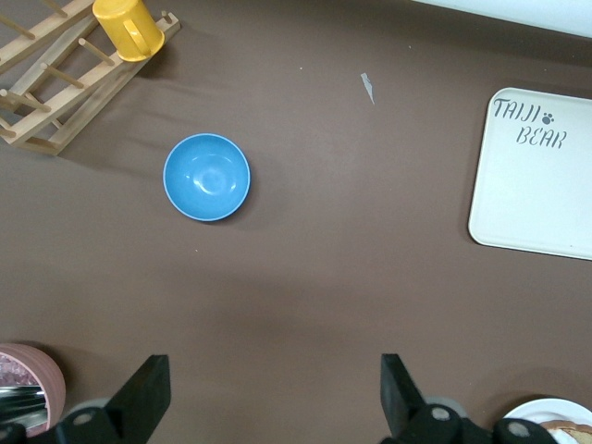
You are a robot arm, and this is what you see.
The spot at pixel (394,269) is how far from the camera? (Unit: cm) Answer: 61.4cm
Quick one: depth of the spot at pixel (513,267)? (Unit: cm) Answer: 61.4cm
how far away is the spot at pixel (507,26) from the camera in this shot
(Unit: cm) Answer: 59.0cm
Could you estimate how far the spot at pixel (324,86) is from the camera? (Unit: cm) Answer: 59.5cm
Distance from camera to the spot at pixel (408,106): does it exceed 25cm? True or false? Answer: true
